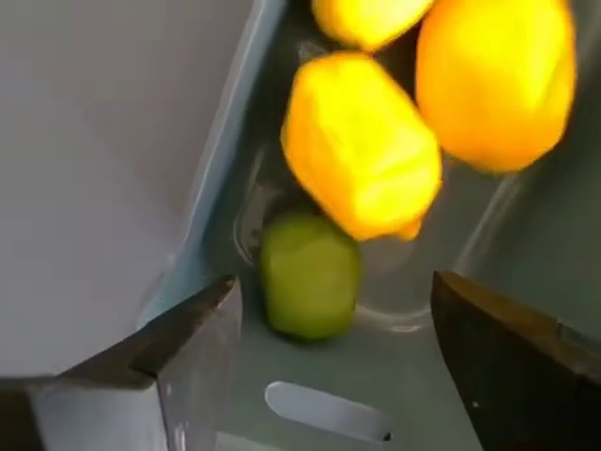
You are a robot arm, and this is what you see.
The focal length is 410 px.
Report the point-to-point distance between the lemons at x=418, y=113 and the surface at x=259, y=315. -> 10.2 centimeters
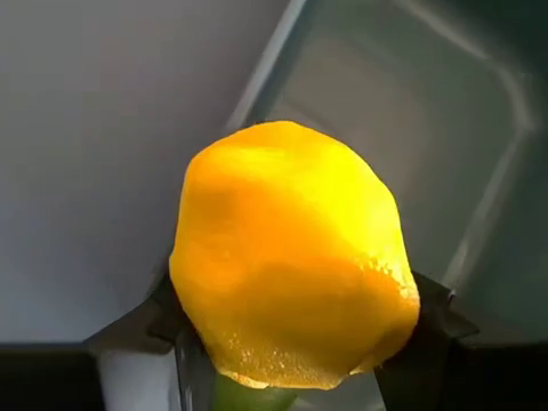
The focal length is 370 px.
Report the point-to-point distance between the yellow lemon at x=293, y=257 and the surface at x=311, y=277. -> 0.5 centimeters
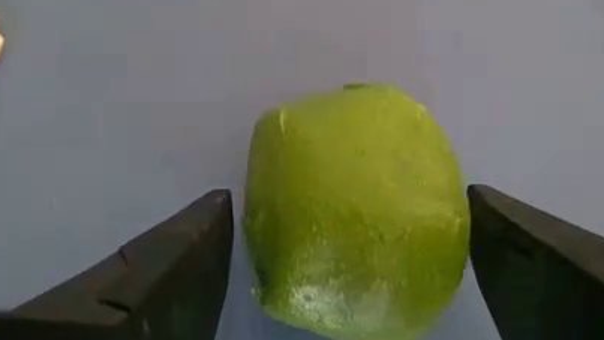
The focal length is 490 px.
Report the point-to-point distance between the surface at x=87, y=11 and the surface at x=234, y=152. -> 6.2 centimeters
